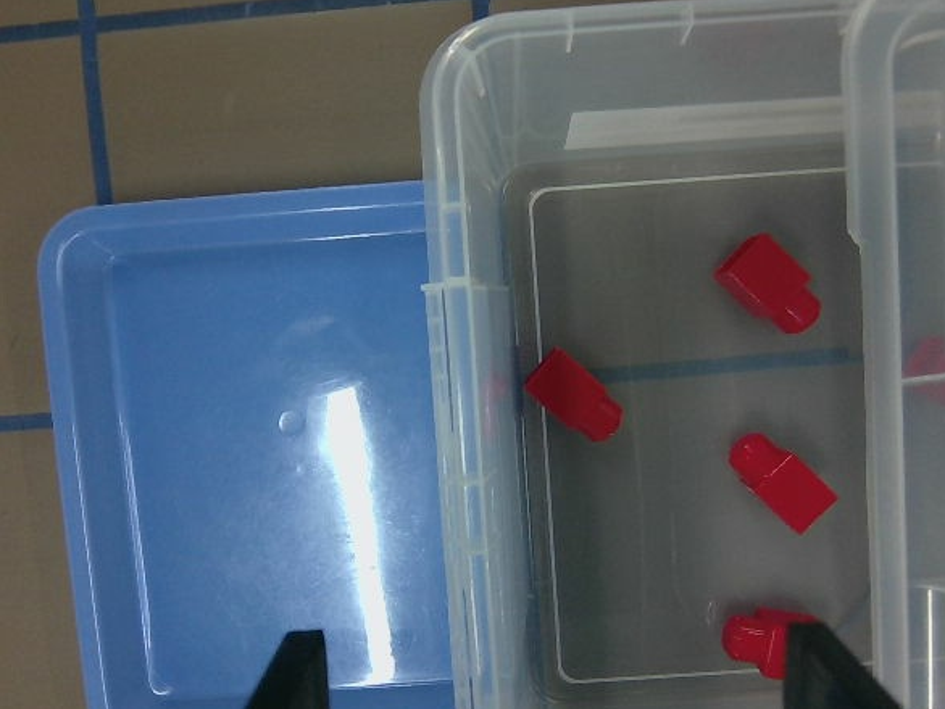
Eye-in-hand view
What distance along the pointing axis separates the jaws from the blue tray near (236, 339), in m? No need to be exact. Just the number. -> 0.31
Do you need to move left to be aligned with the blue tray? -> Yes.
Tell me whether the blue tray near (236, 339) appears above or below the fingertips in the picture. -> Above.
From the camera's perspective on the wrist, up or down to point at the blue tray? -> up
